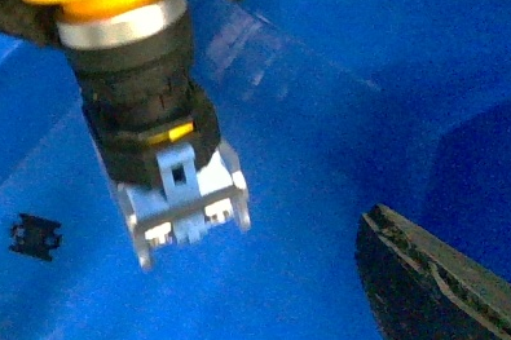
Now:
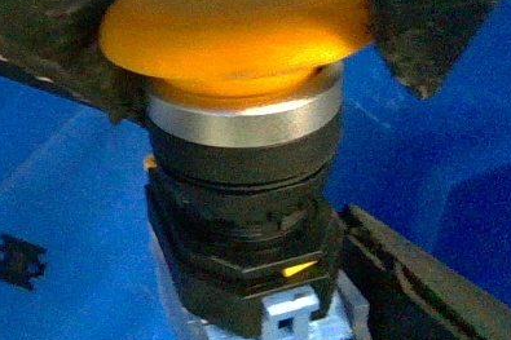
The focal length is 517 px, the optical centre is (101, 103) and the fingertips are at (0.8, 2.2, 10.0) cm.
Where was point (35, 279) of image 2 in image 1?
[53, 251]
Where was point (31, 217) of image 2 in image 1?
[44, 197]
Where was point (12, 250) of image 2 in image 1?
[30, 226]
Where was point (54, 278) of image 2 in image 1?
[70, 248]
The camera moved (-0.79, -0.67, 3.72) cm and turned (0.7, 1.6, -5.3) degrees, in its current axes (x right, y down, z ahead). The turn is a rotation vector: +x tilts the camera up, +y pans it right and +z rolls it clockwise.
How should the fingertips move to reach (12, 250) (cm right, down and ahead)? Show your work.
In image 1: (30, 226)
Lens distortion: small
With the camera's turn undone = (30, 226) rotated by (-0.7, -1.6, 5.3) degrees = (4, 225)
Parallax in y = 225 − 250 = -25 px
Pixels from centre = 225 − 103 = 122 px
Depth = (focal length × move down − pixels from centre × move ahead) / parallax = (517 × (-0.67) − 122 × 3.72) / (-25) = (-346.39 − 453.84) / (-25) = -800.23 / (-25) = 32.0 cm
Right of the camera = (x − centre x) × depth / focal length = (12 − 101) × 32.0 / 517 = -5.5 cm
Down from the camera = (y − centre y) × depth / focal length = (250 − 103) × 32.0 / 517 = 9.1 cm
From the fingertips = (right, down, depth) − fingertips = (-5.5, 9.1, 32.0) − (0.8, 2.2, 10.0) = (-6.3, 6.9, 22.0) cm
Would the fingertips close on that exact spot? no
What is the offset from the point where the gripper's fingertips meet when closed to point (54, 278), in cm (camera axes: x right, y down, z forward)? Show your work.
In image 1: (70, 248)
Lens distortion: small
With the camera's turn undone = (70, 248) rotated by (-0.7, -1.6, 5.3) degrees = (42, 251)
Parallax in y = 251 − 278 = -27 px
Pixels from centre = 251 − 103 = 148 px
Depth = (focal length × move down − pixels from centre × move ahead) / parallax = (517 × (-0.67) − 148 × 3.72) / (-27) = (-346.39 − 550.56) / (-27) = -896.95 / (-27) = 33.2 cm
Right of the camera = (x − centre x) × depth / focal length = (54 − 101) × 33.2 / 517 = -3.0 cm
Down from the camera = (y − centre y) × depth / focal length = (278 − 103) × 33.2 / 517 = 11.2 cm
From the fingertips = (right, down, depth) − fingertips = (-3.0, 11.2, 33.2) − (0.8, 2.2, 10.0) = (-3.8, 9.0, 23.2) cm
Would the fingertips close on that exact spot? no
